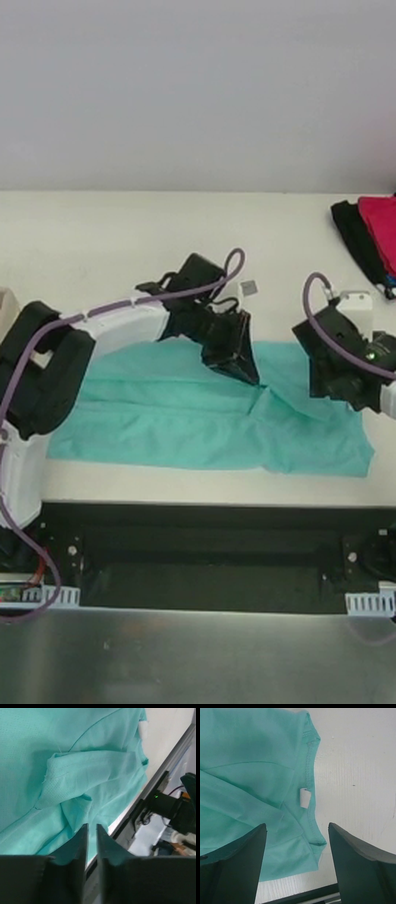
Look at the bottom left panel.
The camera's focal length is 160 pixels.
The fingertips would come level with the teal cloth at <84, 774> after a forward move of 53 mm.
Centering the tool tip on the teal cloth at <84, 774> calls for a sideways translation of 6 mm to the left.
